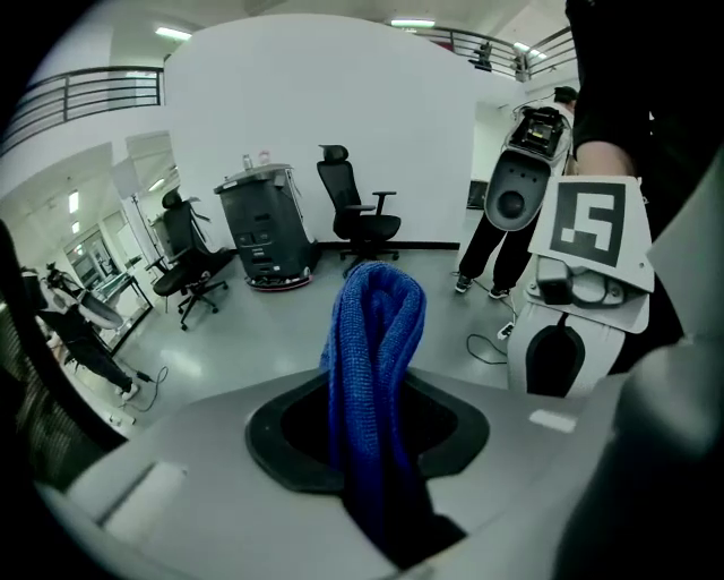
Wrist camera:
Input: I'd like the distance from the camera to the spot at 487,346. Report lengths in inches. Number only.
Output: 36.6
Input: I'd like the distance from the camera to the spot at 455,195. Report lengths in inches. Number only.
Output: 61.0
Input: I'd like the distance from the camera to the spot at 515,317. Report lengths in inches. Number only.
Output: 41.3
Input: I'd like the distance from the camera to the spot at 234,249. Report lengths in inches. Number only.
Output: 85.2
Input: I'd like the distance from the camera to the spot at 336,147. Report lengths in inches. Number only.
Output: 49.3
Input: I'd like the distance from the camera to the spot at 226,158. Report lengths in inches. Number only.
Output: 55.4
